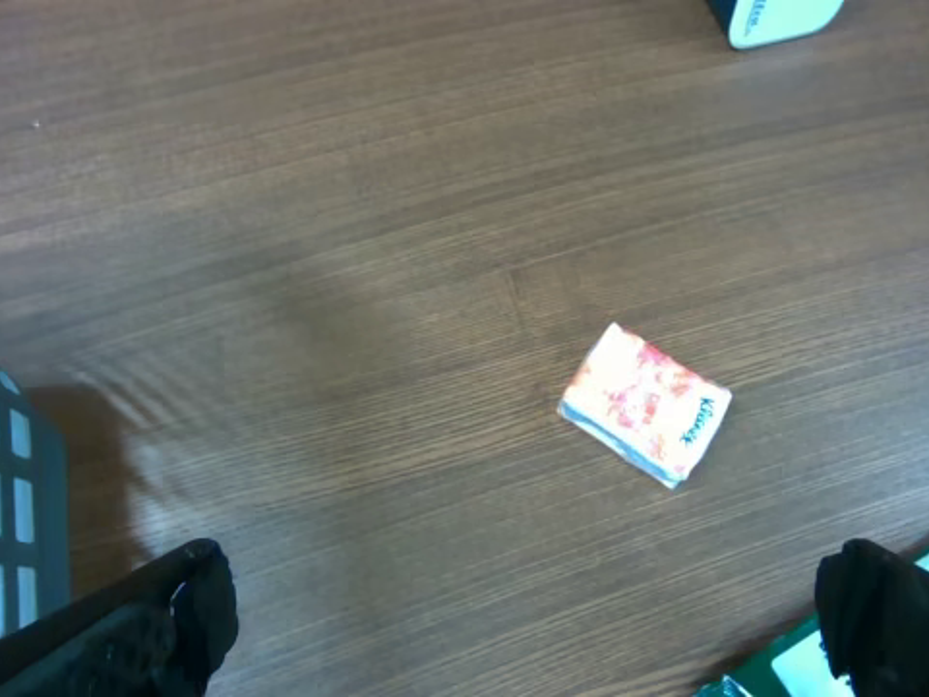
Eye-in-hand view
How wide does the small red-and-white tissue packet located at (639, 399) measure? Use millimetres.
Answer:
74mm
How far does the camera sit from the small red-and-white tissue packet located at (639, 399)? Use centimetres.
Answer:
31.6cm
